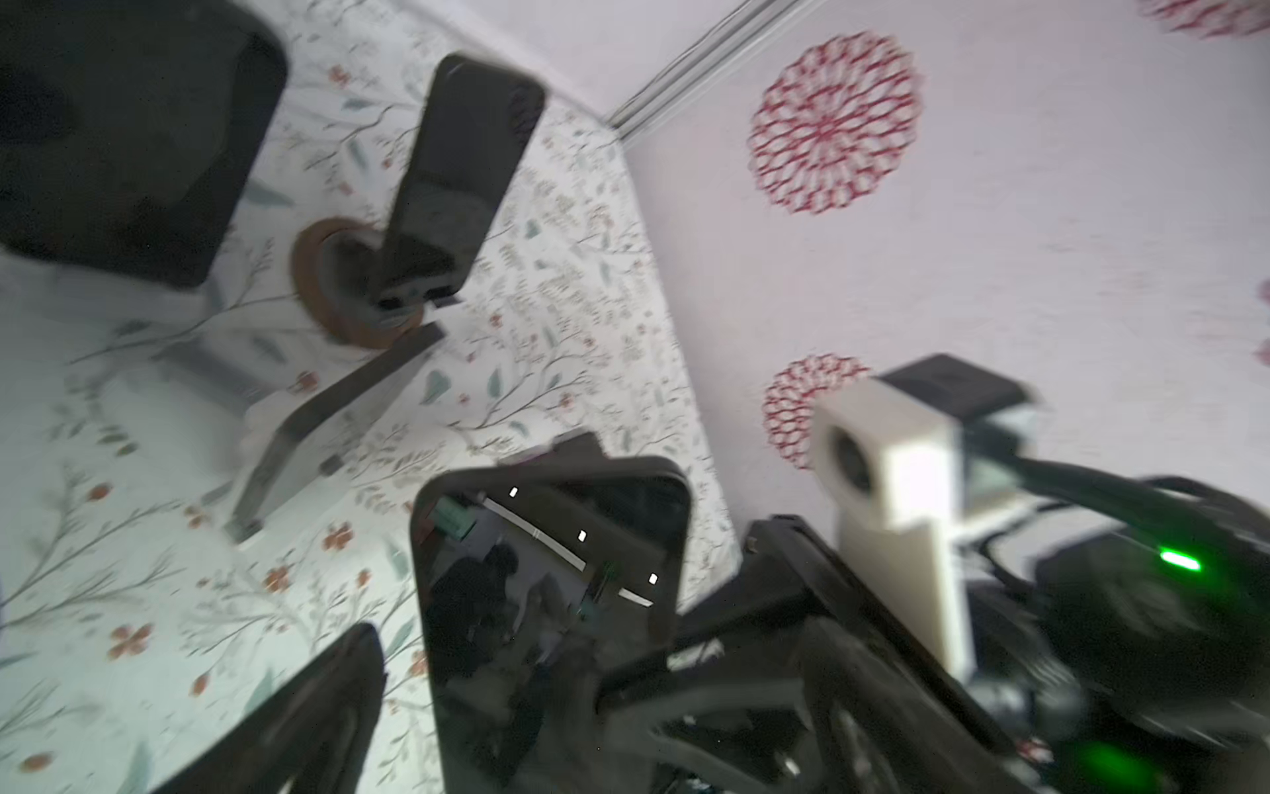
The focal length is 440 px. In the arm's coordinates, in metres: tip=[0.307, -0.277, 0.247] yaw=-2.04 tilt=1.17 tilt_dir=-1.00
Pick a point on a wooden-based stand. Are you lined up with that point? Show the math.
Wooden-based stand: at (342, 289)
Where the gripper would land if lowered straight down: (474, 646)
Gap right in the picture ≈ -0.004 m
Gap up in the picture ≈ 0.199 m
Picture right, in the arm's axes = (cos(yaw), sin(yaw)) = (cos(-2.04), sin(-2.04)) = (-0.452, -0.892)
Picture up, in the arm's axes = (-sin(yaw), cos(yaw)) = (0.892, -0.452)
Move = gap right × picture right + gap up × picture up = -0.004 × (-0.452, -0.892) + 0.199 × (0.892, -0.452) = (0.179, -0.086) m
New position = tip + move = (0.307, -0.277) + (0.179, -0.086) = (0.486, -0.363) m
Distance to move = √(0.179² + (-0.086)²) = 0.199 m
Lined up (within 0.02 m)? 0.199 ≥ 0.02, so no
